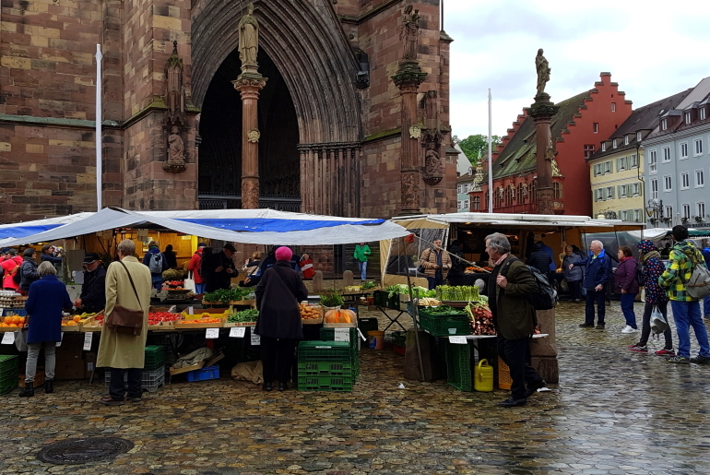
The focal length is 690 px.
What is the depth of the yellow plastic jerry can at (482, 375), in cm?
771.5
